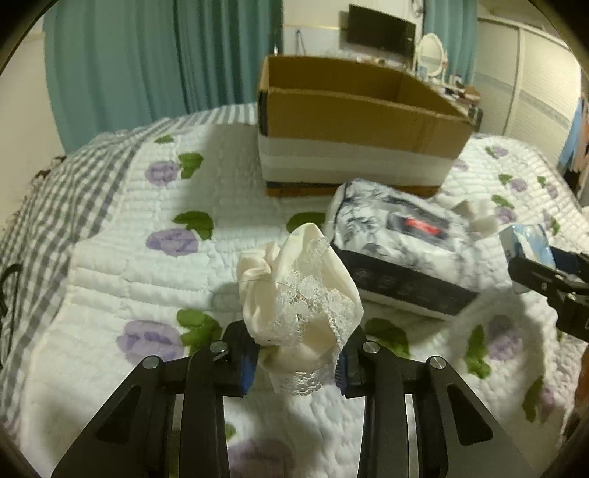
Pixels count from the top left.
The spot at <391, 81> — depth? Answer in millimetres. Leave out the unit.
261
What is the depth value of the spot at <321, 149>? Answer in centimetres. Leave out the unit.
17.6
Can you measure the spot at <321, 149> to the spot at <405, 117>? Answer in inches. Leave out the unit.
3.1
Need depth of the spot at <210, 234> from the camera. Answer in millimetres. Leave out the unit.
190
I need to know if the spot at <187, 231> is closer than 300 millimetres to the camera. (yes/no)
Yes
